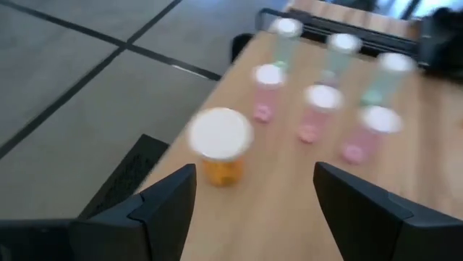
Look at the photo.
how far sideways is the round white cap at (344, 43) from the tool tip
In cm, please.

Maybe 10.3 centimetres right.

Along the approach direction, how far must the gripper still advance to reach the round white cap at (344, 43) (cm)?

16.0 centimetres from the fingertips.

